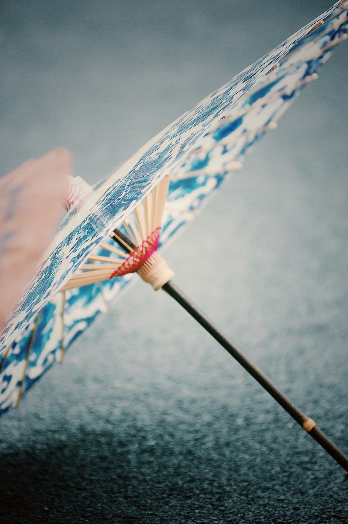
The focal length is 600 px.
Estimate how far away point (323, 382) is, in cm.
116.5
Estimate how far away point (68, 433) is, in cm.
112.7
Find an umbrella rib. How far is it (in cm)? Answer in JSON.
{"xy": [63, 328], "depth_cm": 99.6}
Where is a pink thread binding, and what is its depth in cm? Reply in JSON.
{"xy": [139, 255], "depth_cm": 78.1}
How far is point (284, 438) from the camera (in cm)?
104.4
